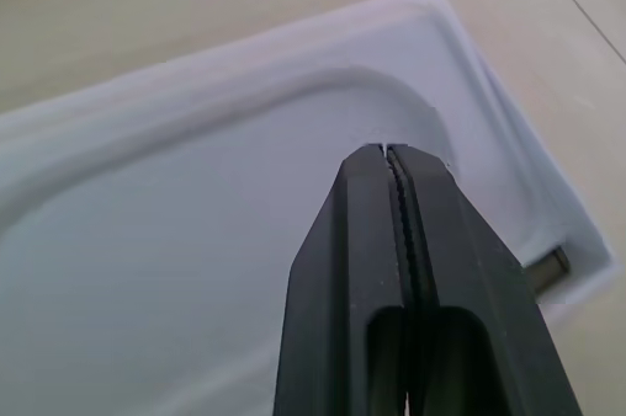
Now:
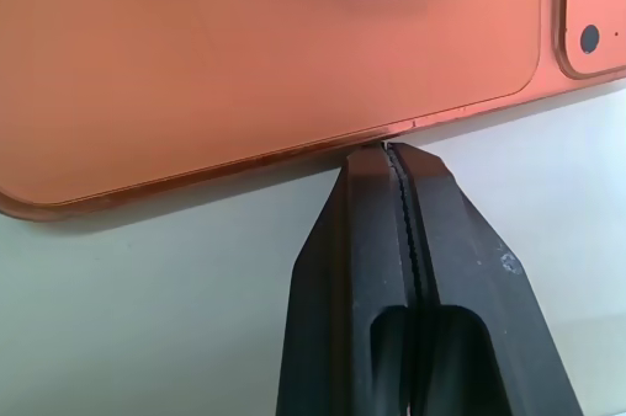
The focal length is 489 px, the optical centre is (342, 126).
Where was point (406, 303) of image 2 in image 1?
on the gripper
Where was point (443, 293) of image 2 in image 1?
on the gripper
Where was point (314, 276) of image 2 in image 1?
on the gripper
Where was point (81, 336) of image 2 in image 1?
out of view
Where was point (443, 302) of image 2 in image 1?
on the gripper
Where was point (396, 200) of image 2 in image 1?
on the gripper
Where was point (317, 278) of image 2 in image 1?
on the gripper
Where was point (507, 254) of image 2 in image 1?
on the gripper
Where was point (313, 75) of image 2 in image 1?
out of view
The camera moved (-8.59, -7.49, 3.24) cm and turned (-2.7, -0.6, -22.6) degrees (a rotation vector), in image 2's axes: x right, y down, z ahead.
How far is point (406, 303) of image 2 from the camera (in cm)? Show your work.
Match in image 1: it moves with the camera, so can't triangulate
Depth ≈ 5.8 cm
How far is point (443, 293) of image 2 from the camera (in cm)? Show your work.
Match in image 1: it moves with the camera, so can't triangulate
Depth ≈ 5.7 cm
